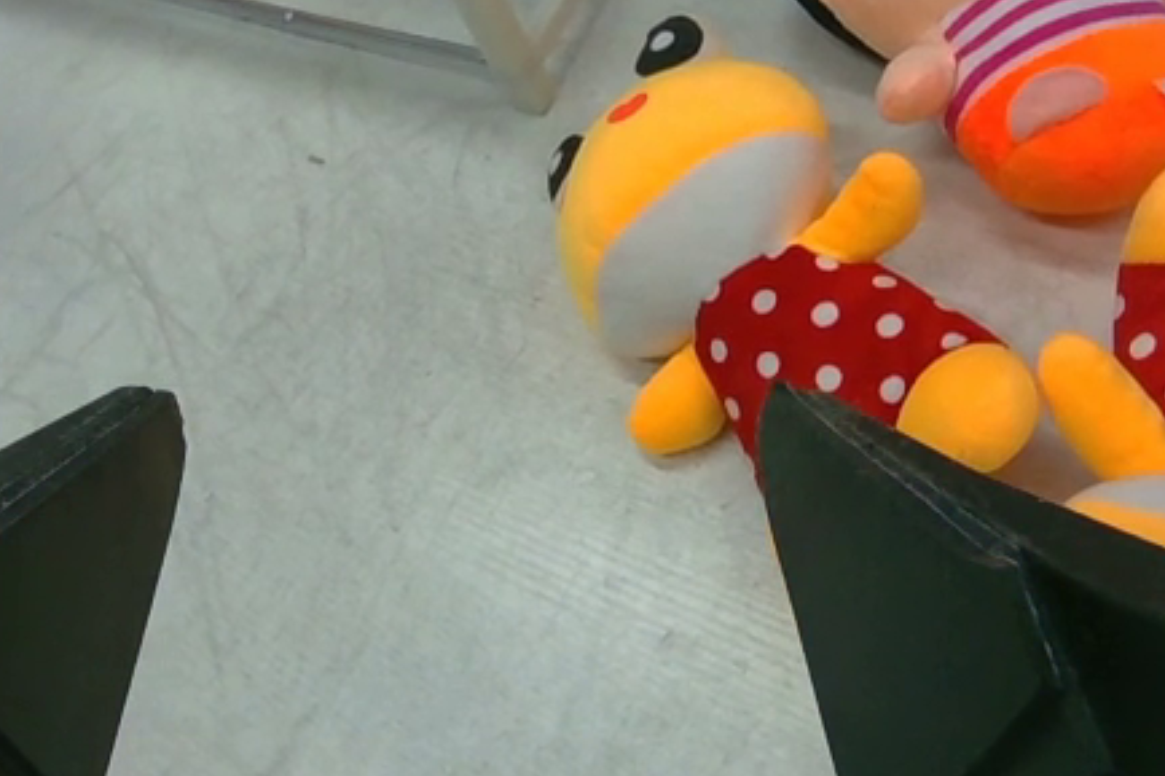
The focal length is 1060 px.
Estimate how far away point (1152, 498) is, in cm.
25.8
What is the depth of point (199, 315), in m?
0.497
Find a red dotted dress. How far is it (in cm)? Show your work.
Pixel: (806, 320)
Endpoints: (720, 394), (924, 292)
Apparent size = √((924 − 720)² + (394 − 292)²) = 228 px
True size ≈ 7.1 cm
Depth = focal length × true size ÷ apparent size = 1060 × 7.1 ÷ 228 = 33.0 cm
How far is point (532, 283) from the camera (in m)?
0.443
